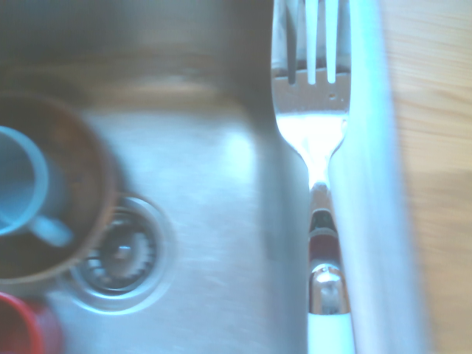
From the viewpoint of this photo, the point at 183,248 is twenty-seven centimetres away.
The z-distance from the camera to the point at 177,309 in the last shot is twenty-six centimetres.
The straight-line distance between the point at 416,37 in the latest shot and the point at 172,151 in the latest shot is seventeen centimetres.
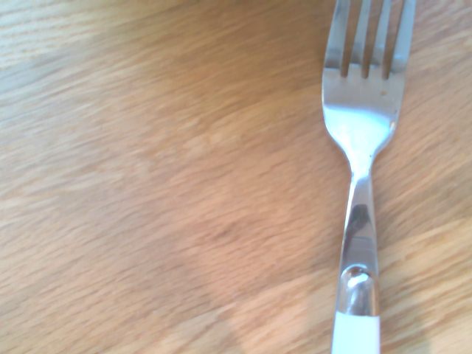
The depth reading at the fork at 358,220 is sixteen centimetres.
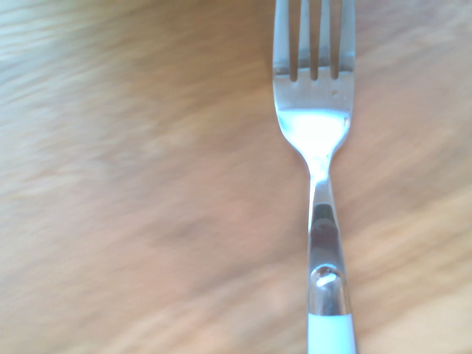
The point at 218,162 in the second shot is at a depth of seventeen centimetres.
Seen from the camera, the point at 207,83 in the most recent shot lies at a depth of seventeen centimetres.
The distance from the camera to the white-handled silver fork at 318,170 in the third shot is sixteen centimetres.
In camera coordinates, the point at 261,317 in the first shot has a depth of twenty-six centimetres.
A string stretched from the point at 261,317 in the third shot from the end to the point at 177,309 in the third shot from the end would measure five centimetres.
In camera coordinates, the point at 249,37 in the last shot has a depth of seventeen centimetres.
